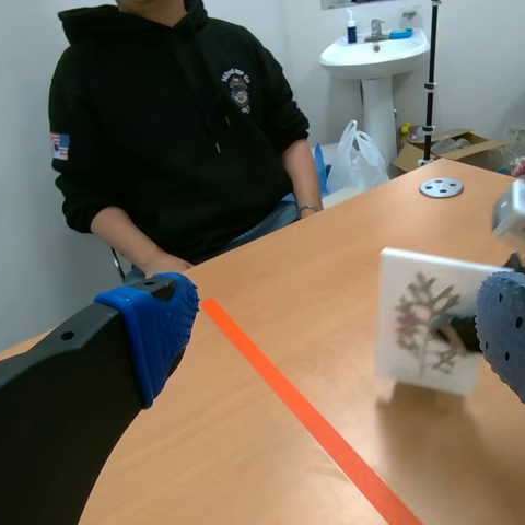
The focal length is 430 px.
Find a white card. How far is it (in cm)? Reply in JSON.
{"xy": [424, 287], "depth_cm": 34.0}
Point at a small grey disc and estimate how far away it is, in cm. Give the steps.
Location: (439, 188)
Edge pixels: (420, 188), (463, 188)
Size in pixels = 463 - 420 = 43 px
True size ≈ 7.5 cm
Distance from the camera = focal length × true size / size in pixels = 430 × 7.5 / 43 = 75.0 cm
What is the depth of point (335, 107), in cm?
250.2
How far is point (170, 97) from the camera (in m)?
0.800
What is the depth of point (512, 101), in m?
2.313
